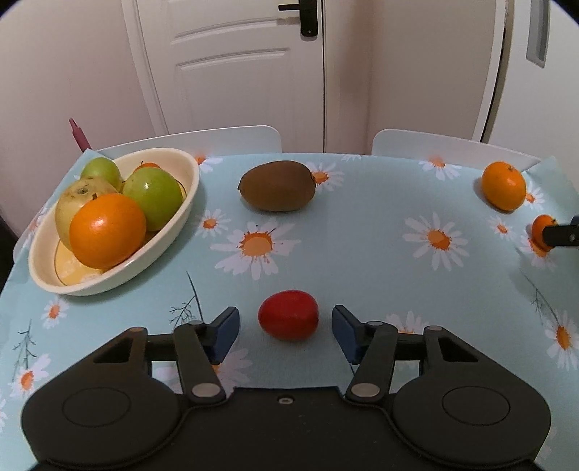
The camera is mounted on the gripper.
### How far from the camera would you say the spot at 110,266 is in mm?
Approximately 157 millimetres

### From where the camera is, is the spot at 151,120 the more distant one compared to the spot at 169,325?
Yes

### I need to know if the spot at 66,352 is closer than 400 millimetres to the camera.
Yes

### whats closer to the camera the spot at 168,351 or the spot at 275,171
The spot at 168,351

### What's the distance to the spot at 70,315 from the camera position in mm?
Approximately 173 millimetres

